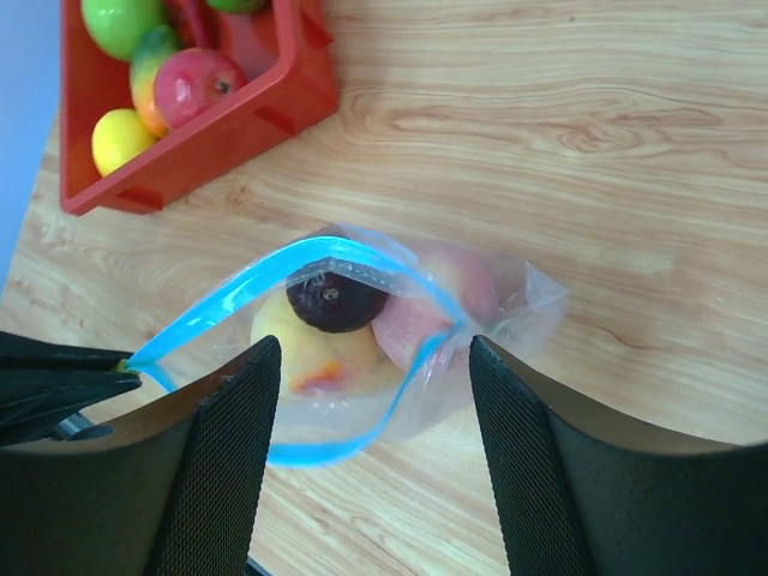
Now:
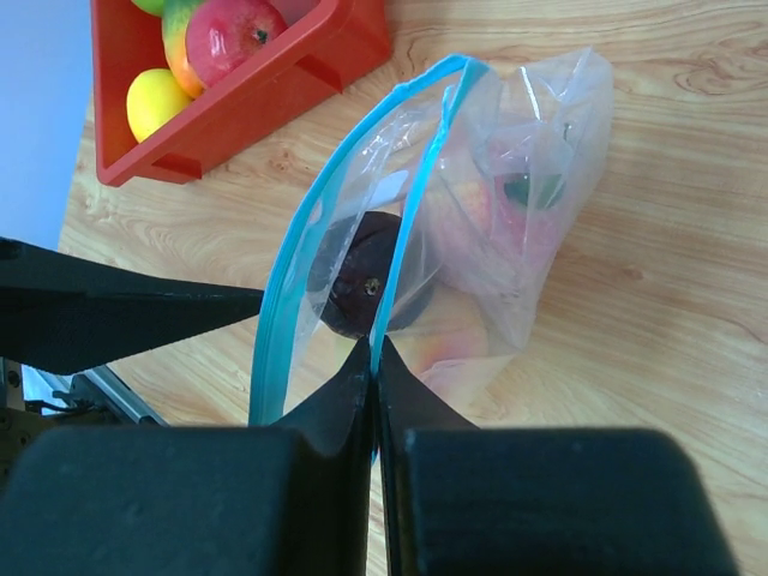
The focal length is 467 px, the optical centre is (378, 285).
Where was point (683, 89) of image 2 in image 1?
[565, 146]
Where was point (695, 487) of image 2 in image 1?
on the gripper
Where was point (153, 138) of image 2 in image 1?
[116, 173]
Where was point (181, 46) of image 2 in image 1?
[149, 91]
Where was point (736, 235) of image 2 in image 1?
[606, 261]
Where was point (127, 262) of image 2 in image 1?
[81, 288]
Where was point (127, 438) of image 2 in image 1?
on the gripper
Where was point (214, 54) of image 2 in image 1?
[179, 101]
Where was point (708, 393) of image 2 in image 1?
[590, 387]
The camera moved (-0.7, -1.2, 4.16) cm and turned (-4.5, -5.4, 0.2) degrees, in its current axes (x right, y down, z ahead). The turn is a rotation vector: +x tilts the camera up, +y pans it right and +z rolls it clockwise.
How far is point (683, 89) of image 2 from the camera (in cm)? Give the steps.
Match in image 1: (565, 146)
Lens distortion: small
With the camera's turn undone = (565, 146) rotated by (4.5, 5.4, -0.2) degrees = (624, 97)
Shift in x = 624 - 683 = -59 px
Pixels from centre = 624 - 378 = 246 px
Depth = (focal length × move right - pixels from centre × move ahead) / shift = (467 × (-0.7) - 246 × 4.16) / (-59) = (-326.9 - 1023.36) / (-59) = -1350.26 / (-59) = 22.9 cm
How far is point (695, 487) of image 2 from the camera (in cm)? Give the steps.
Match in image 1: it moves with the camera, so can't triangulate
Estimated depth ≈ 3.1 cm
